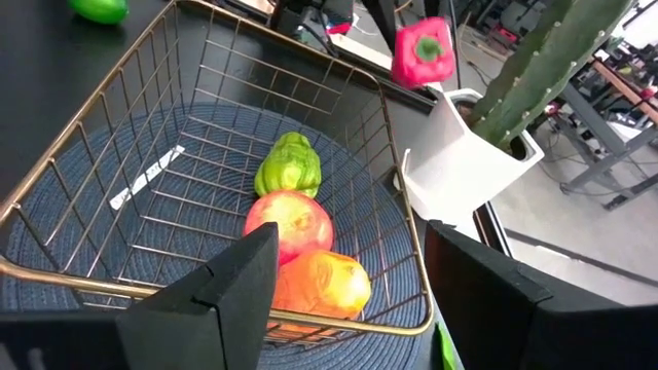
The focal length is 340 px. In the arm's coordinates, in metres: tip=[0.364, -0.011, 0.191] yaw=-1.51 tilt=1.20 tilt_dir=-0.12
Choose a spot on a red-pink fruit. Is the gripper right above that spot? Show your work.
Red-pink fruit: at (291, 223)
Where the gripper would land: (287, 321)
Gap right in the picture ≈ 0.013 m
Gap up in the picture ≈ 0.101 m
Picture right, in the arm's axes = (cos(yaw), sin(yaw)) = (cos(-1.51), sin(-1.51)) = (0.061, -0.998)
Picture up, in the arm's axes = (-sin(yaw), cos(yaw)) = (0.998, 0.061)
Move = gap right * picture right + gap up * picture up = 0.013 * (0.061, -0.998) + 0.101 * (0.998, 0.061) = (0.102, -0.007) m
Goal = tip + move = (0.364, -0.011) + (0.102, -0.007) = (0.466, -0.018) m
Distance to move = sqrt(0.102^2 + (-0.007)^2) = 0.102 m
Lined up (within 0.02 m)? 0.102 >= 0.02, so no
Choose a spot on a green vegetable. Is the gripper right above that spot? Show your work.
Green vegetable: at (288, 163)
Where the gripper would land: (287, 321)
Gap right in the picture ≈ 0.006 m
Gap up in the picture ≈ 0.173 m
Picture right, in the arm's axes = (cos(yaw), sin(yaw)) = (cos(-1.51), sin(-1.51)) = (0.061, -0.998)
Picture up, in the arm's axes = (-sin(yaw), cos(yaw)) = (0.998, 0.061)
Move = gap right * picture right + gap up * picture up = 0.006 * (0.061, -0.998) + 0.173 * (0.998, 0.061) = (0.173, 0.005) m
Goal = tip + move = (0.364, -0.011) + (0.173, 0.005) = (0.537, -0.006) m
Distance to move = sqrt(0.173^2 + 0.005^2) = 0.173 m
Lined up (within 0.02 m)? 0.173 >= 0.02, so no
